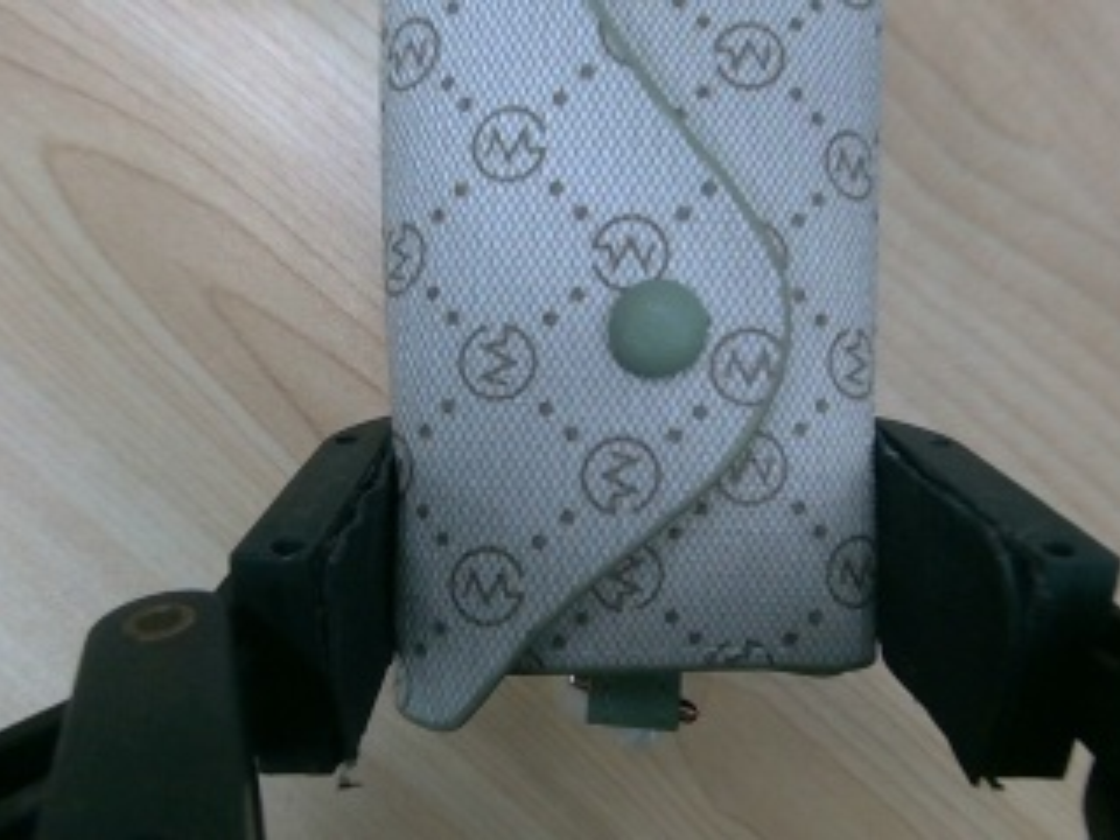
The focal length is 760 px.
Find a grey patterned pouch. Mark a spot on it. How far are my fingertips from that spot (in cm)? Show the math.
Where the fingertips would meet: pixel (625, 478), depth ~ 11.2 cm
Grey patterned pouch: pixel (631, 141), depth ~ 7.2 cm
Ahead = object depth - fingertip depth = 7.2 - 11.2 = -4.0 cm
Right of the fingertips ~ -0.3 cm
Down from the fingertips ~ -3.5 cm
Distance = sqrt(ahead**2 + right**2 + down**2) = sqrt((-4.0)**2 + (-0.3)**2 + (-3.5)**2) = 5.3 cm
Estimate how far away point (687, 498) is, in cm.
7.1
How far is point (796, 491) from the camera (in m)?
0.075
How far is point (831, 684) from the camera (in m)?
0.149
